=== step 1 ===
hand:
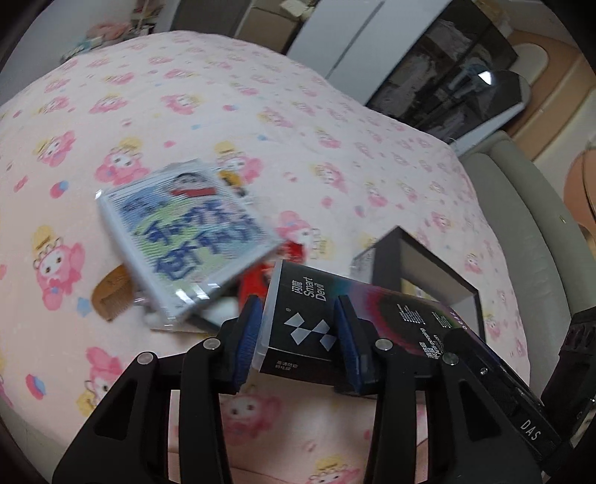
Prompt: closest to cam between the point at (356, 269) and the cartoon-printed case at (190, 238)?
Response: cartoon-printed case at (190, 238)

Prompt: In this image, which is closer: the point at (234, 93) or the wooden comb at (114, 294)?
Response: wooden comb at (114, 294)

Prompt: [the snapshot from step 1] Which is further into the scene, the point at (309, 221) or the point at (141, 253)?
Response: point at (309, 221)

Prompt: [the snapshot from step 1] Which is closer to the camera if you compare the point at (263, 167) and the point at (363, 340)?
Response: point at (363, 340)

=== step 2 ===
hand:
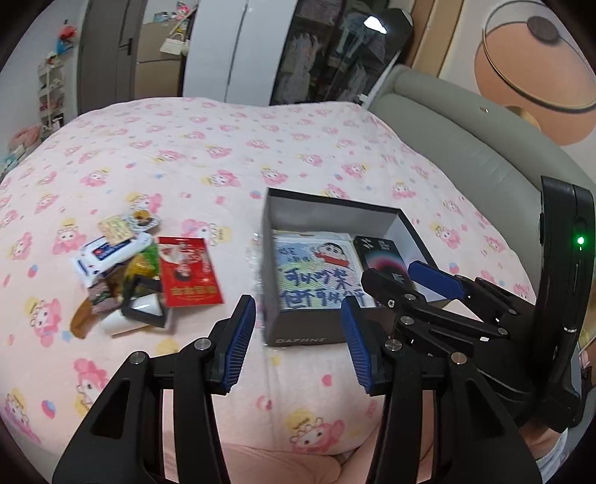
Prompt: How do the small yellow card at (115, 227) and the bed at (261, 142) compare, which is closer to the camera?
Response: small yellow card

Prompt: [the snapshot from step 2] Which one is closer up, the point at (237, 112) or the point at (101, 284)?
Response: point at (101, 284)

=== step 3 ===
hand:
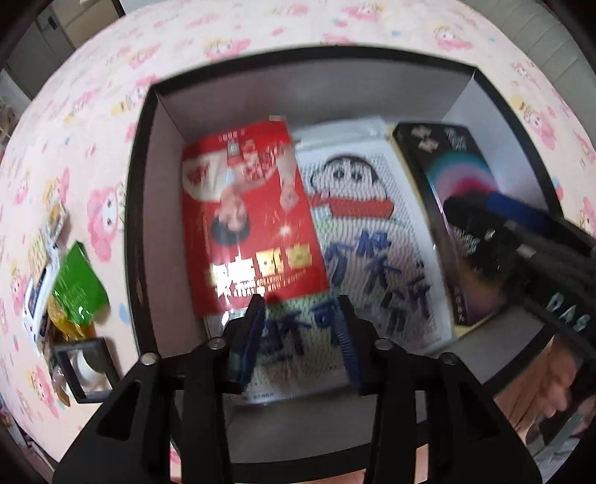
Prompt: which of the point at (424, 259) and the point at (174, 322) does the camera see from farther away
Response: point at (424, 259)

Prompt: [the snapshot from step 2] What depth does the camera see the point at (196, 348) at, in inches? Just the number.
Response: 2.9

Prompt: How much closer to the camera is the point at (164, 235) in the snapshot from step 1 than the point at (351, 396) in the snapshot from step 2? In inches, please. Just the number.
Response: 3.1

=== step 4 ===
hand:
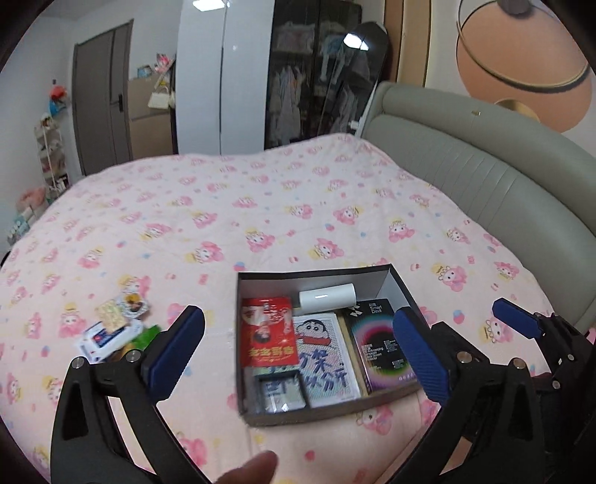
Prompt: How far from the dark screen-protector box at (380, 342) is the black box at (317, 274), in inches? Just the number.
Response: 6.7

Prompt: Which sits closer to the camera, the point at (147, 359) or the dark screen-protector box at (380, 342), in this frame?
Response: point at (147, 359)

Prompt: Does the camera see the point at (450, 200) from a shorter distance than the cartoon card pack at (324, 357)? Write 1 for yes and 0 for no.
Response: 0

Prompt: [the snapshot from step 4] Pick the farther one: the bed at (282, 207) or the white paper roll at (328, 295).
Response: bed

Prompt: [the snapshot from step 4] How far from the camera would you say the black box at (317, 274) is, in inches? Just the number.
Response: 16.0

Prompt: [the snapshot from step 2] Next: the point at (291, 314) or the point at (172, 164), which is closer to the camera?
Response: point at (291, 314)

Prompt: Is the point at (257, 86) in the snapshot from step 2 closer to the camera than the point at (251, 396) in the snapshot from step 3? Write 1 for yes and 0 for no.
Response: 0

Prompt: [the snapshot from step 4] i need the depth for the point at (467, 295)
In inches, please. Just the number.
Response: 15.7

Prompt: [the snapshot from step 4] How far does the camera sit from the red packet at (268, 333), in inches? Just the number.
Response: 14.2

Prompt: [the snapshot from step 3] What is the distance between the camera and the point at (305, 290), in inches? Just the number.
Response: 6.2

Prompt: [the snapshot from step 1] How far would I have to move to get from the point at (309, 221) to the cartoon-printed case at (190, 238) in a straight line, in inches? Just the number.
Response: 8.2

